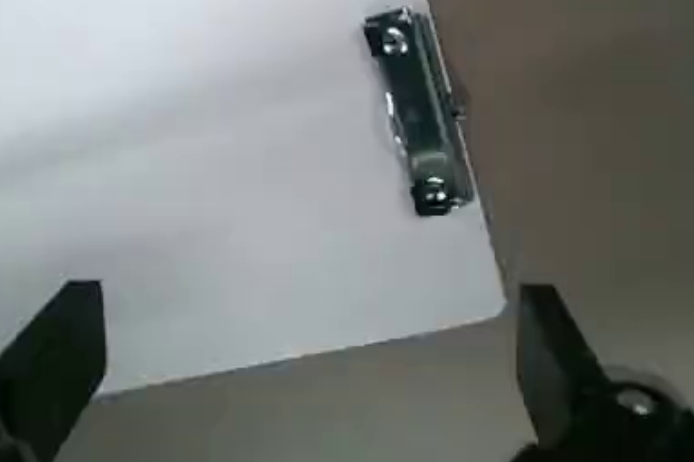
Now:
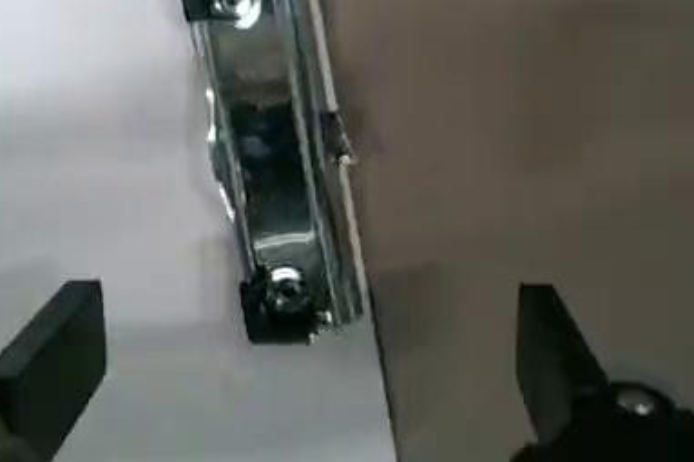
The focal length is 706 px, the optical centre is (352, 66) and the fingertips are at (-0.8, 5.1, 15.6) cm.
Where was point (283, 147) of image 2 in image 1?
[427, 114]
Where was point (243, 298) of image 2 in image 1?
[412, 195]
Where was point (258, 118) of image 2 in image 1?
[412, 103]
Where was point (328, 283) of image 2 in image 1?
[456, 180]
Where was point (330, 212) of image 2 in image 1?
[454, 142]
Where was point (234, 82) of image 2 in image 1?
[399, 84]
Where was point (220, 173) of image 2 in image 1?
[394, 130]
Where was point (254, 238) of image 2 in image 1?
[413, 158]
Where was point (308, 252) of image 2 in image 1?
[443, 165]
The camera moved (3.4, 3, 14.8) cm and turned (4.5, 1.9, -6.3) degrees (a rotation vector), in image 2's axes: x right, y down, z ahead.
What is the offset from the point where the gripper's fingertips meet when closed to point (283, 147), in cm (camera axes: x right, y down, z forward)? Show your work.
Match in image 1: (427, 114)
Lens distortion: small
With the camera's turn undone = (427, 114) rotated by (-4.5, -1.9, 6.3) degrees = (395, 177)
Shift in x = 395 − 283 = 112 px
Pixels from centre = 395 − 352 = 43 px
Depth = (focal length × move right − pixels from centre × move ahead) ÷ shift = (706 × 3.4 − 43 × 14.8) ÷ 112 = (2400.4 − 636.4) ÷ 112 = 1764 ÷ 112 = 15.8 cm
Right of the camera = (x − centre x) × depth ÷ focal length = (283 − 352) × 15.8 ÷ 706 = -1.5 cm
Down from the camera = (y − centre y) × depth ÷ focal length = (147 − 66) × 15.8 ÷ 706 = 1.8 cm
From the fingertips = (right, down, depth) − fingertips = (-1.5, 1.8, 15.8) − (-0.8, 5.1, 15.6) = (-0.7, -3.3, 0.2) cm
Between the fingers? no
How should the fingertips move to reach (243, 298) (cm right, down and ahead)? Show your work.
Match in image 1: (412, 195)
Lens distortion: small
With the camera's turn undone = (412, 195) rotated by (-4.5, -1.9, 6.3) degrees = (372, 257)
Shift in x = 372 − 243 = 129 px
Pixels from centre = 372 − 352 = 20 px
Depth = (focal length × move right − pixels from centre × move ahead) ÷ shift = (706 × 3.4 − 20 × 14.8) ÷ 129 = (2400.4 − 296) ÷ 129 = 2104.4 ÷ 129 = 16.3 cm
Right of the camera = (x − centre x) × depth ÷ focal length = (243 − 352) × 16.3 ÷ 706 = -2.5 cm
Down from the camera = (y − centre y) × depth ÷ focal length = (298 − 66) × 16.3 ÷ 706 = 5.4 cm
From the fingertips = (right, down, depth) − fingertips = (-2.5, 5.4, 16.3) − (-0.8, 5.1, 15.6) = (-1.7, 0.3, 0.7) cm
Between the fingers? maybe
